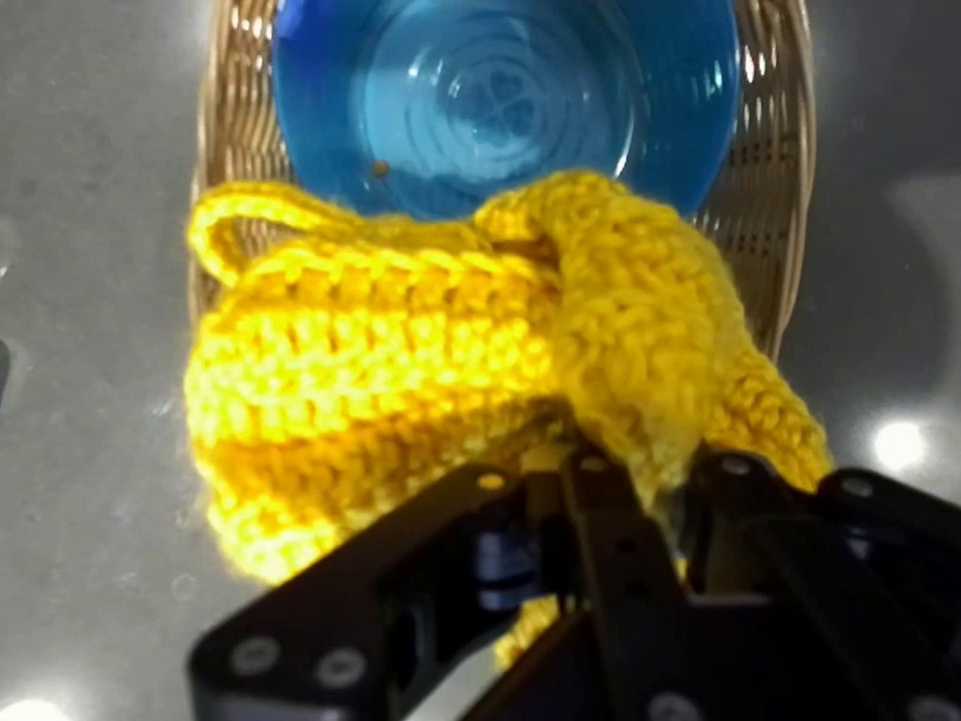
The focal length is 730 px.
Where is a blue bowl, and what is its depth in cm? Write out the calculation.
Pixel: (494, 99)
Edge pixels: (276, 110), (737, 110)
Size in pixels = 737 - 276 = 461 px
Real size ≈ 14.0 cm
Distance from the camera = focal length * real size / size in pixels = 730 * 14.0 / 461 = 22.2 cm
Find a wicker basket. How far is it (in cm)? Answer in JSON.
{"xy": [780, 231], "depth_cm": 24.6}
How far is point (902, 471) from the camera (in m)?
0.27
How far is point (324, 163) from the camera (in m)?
0.23
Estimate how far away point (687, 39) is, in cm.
22.9
